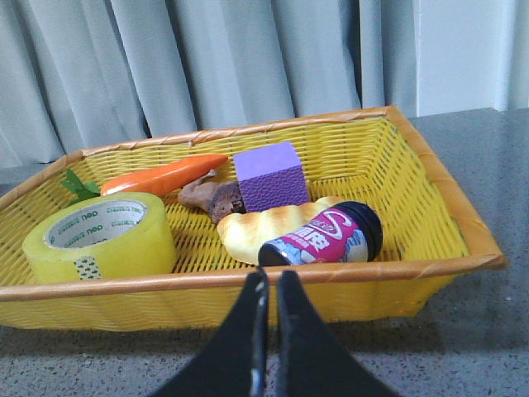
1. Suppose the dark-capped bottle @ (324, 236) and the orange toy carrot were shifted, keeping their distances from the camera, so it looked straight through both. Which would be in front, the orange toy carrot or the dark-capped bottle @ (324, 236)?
the dark-capped bottle
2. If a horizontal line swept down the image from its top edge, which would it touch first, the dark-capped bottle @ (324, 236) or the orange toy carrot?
the orange toy carrot
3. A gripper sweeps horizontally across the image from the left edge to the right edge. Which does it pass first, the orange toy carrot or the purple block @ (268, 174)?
the orange toy carrot
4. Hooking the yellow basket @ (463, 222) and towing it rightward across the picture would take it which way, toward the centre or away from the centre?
away from the centre
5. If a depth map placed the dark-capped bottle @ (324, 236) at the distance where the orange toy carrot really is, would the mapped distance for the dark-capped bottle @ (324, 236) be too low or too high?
too high
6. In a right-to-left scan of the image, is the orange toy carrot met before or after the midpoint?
after
